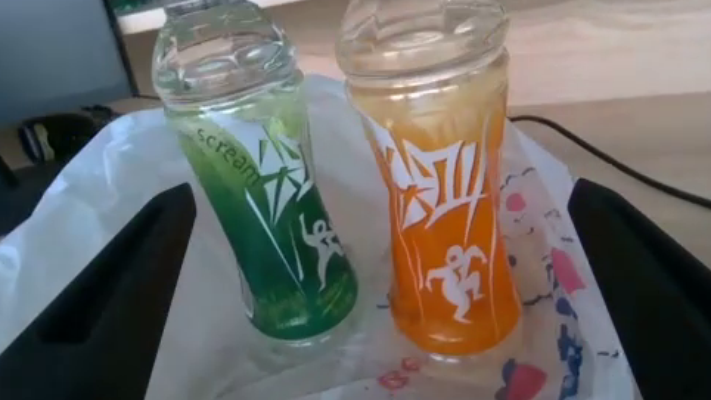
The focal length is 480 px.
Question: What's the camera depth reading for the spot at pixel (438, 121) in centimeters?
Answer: Roughly 17.5cm

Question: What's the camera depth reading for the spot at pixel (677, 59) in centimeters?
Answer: Roughly 46.8cm

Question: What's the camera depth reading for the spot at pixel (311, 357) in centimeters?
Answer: Roughly 27.5cm

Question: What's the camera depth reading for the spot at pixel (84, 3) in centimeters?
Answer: Roughly 49.0cm

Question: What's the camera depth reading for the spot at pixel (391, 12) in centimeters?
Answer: Roughly 16.7cm

